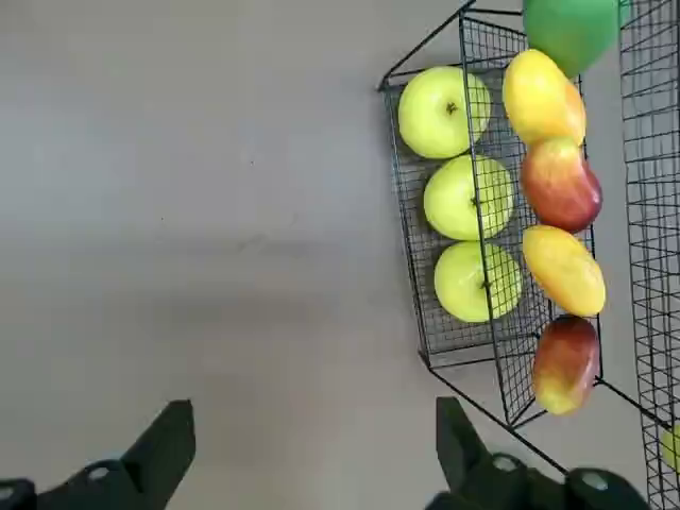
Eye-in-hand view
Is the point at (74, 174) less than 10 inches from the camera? nope
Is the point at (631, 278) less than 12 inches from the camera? nope
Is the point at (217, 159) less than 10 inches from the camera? nope
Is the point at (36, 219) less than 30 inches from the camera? yep
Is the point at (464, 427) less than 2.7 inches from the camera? nope
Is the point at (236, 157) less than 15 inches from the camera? nope
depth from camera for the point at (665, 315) Somewhere near 23.3 inches.
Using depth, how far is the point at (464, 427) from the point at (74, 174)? Roughly 24.9 inches.
